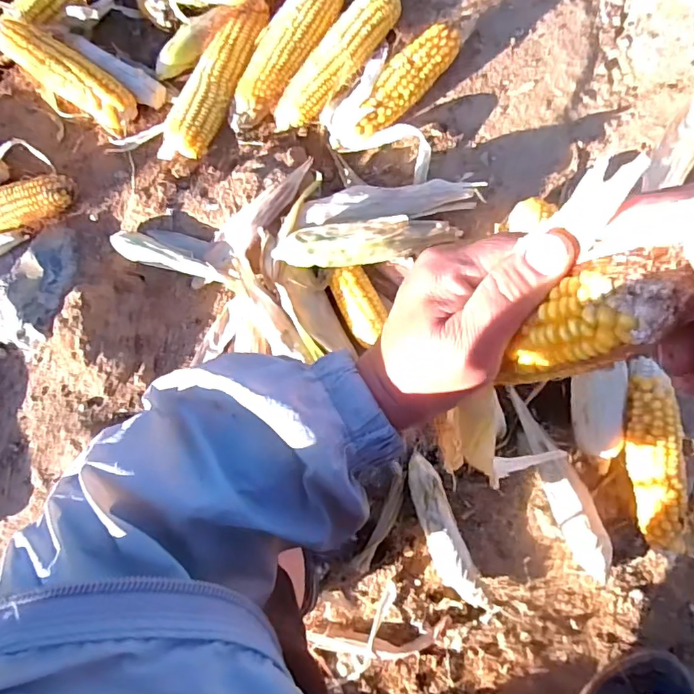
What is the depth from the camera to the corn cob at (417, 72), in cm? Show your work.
Edges: (356, 128), (460, 24)
True size across the line of sight ≈ 15.4 cm
Apparent size = √((460 - 356)² + (128 - 24)²) = 147 px
Focal length ≈ 520 px
Depth = focal length × true size / apparent size = 520 × 15.4 / 147 = 54.5 cm
